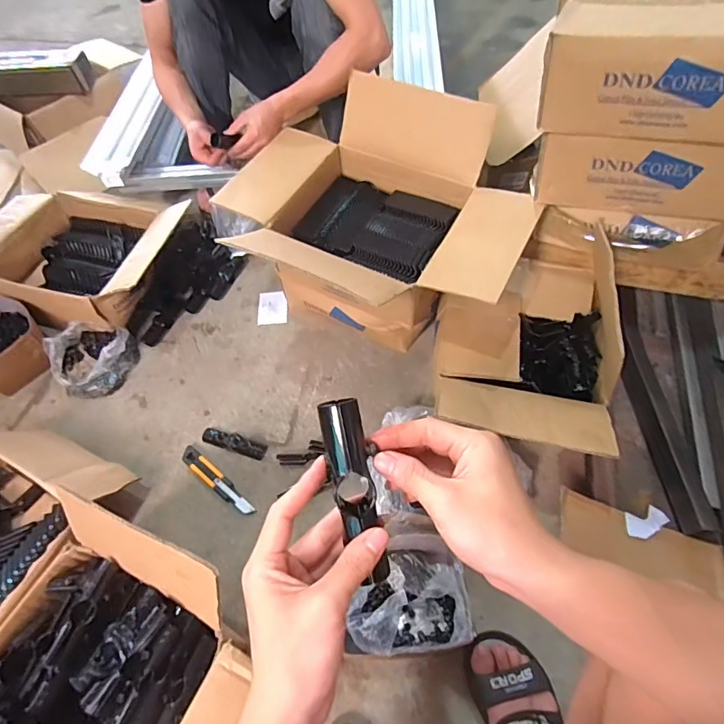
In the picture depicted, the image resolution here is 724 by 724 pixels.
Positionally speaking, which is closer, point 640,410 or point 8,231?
point 640,410

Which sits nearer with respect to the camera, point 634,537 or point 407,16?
point 634,537

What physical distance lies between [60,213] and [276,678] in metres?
1.294

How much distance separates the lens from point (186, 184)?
4.136 ft

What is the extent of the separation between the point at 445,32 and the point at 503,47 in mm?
341

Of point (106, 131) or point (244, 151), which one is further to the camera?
point (106, 131)

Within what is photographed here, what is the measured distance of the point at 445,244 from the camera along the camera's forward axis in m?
0.837

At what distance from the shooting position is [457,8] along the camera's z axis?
1.874 m

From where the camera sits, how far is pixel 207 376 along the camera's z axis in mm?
1032

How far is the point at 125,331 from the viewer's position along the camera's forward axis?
1062 millimetres

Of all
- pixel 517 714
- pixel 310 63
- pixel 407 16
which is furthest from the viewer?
pixel 407 16

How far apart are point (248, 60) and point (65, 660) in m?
1.214

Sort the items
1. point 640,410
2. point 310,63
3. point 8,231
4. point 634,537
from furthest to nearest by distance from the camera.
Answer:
point 8,231, point 310,63, point 640,410, point 634,537

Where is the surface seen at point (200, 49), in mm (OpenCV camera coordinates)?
(-355, -688, 1063)

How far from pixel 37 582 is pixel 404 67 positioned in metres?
1.383

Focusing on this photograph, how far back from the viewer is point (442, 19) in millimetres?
1837

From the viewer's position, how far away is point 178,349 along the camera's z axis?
42.43 inches

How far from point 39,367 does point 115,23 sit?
1710mm

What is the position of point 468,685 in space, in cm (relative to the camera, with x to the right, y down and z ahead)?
(15.2, 46.4, 69.3)

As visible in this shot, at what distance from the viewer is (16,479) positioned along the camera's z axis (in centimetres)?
87.4

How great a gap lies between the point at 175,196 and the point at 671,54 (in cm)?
115.2

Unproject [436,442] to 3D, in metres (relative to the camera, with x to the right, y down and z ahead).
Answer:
(0.053, 0.057, 0.343)

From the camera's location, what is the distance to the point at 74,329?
106.1cm
